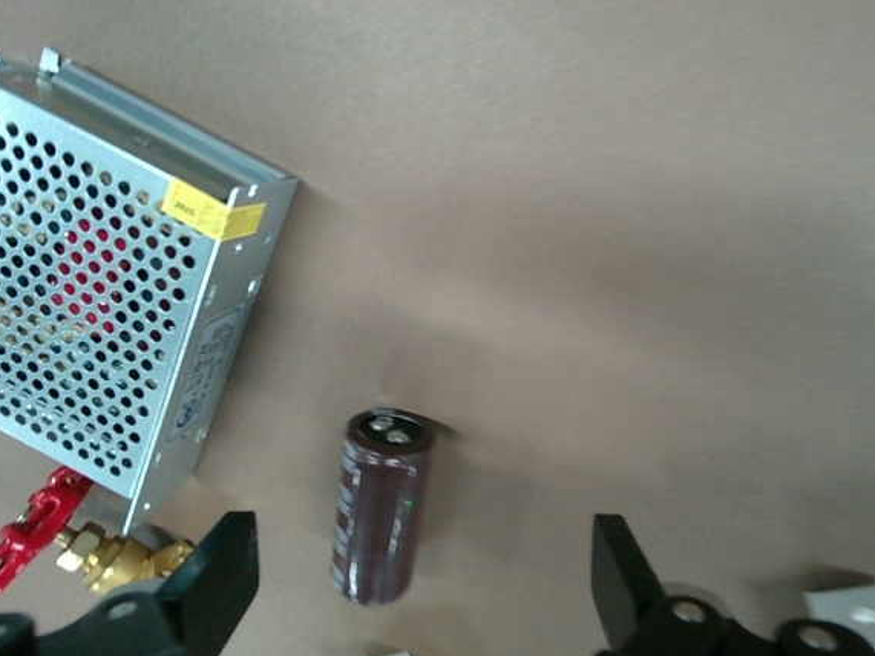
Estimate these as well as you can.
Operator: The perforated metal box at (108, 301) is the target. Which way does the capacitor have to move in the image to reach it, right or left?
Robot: left
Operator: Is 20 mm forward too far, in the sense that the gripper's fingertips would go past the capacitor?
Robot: no
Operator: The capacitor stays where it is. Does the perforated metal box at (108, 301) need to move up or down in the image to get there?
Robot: down
